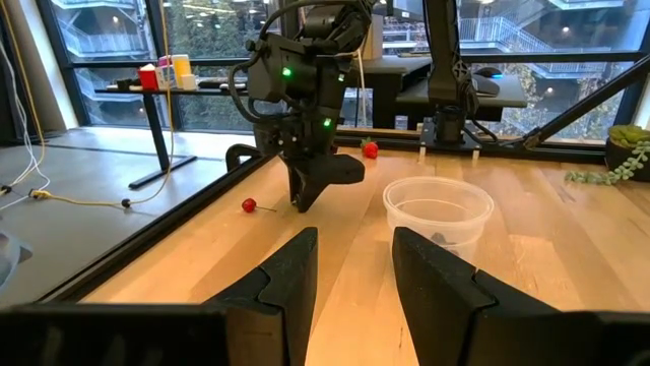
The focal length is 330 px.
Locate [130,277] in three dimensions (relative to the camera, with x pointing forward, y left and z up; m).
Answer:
(0.359, 0.217, -0.099)

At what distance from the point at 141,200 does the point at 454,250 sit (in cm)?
221.7

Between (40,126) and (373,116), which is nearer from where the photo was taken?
(373,116)

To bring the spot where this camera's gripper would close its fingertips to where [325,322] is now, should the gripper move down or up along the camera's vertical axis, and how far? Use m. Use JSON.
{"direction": "down", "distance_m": 0.104}

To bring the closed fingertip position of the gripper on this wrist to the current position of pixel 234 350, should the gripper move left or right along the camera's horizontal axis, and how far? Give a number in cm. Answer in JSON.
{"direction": "left", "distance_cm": 2.1}

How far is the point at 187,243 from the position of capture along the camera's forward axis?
41.7 cm

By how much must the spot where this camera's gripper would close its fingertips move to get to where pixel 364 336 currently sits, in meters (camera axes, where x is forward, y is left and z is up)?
(0.173, -0.021, -0.110)

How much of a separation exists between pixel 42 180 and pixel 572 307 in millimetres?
3123

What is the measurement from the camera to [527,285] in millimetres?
331

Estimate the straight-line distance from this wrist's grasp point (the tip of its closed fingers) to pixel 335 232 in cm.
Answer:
32.7

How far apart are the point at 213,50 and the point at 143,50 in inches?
25.27

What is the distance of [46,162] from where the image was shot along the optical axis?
2.71m

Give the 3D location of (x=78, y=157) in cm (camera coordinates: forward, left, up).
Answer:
(283.6, 216.9, 25.6)

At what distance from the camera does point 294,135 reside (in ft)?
1.40

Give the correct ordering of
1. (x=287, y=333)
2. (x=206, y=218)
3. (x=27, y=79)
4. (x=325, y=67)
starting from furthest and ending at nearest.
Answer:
(x=27, y=79) → (x=206, y=218) → (x=325, y=67) → (x=287, y=333)

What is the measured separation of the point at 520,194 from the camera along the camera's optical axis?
51.9 centimetres

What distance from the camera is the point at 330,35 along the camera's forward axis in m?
0.40

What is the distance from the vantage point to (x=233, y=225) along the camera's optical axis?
1.498 feet

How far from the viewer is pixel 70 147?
294.8 cm

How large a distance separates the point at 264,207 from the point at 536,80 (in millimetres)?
2989

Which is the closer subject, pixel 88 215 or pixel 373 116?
pixel 373 116

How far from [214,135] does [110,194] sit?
1.41 m

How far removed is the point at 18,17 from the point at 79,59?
521mm

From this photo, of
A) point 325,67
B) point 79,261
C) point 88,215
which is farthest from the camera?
point 88,215

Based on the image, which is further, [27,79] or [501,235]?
[27,79]

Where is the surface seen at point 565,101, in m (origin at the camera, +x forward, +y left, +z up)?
(2.717, -1.978, 0.711)

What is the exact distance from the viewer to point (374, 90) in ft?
3.34
